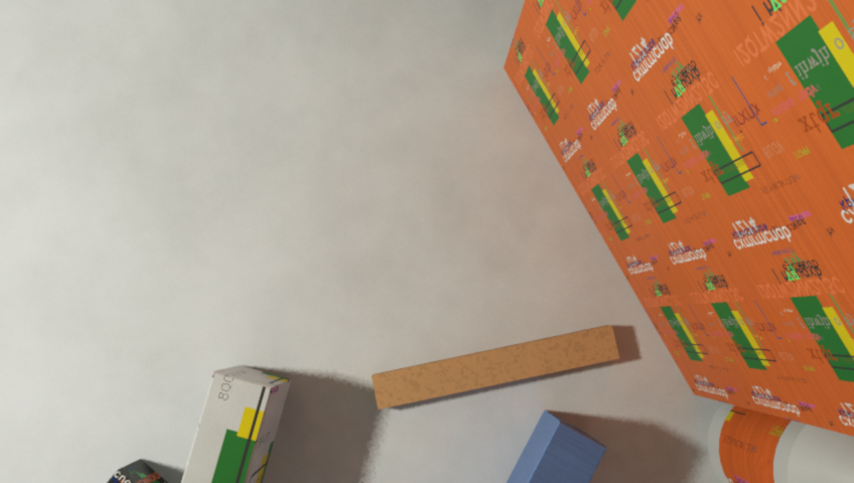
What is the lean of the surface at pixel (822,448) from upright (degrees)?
35
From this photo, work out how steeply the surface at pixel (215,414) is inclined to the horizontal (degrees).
0
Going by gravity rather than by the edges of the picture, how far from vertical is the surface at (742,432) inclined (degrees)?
0
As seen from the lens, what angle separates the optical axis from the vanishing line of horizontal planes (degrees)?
84
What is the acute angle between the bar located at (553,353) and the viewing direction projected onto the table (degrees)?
75
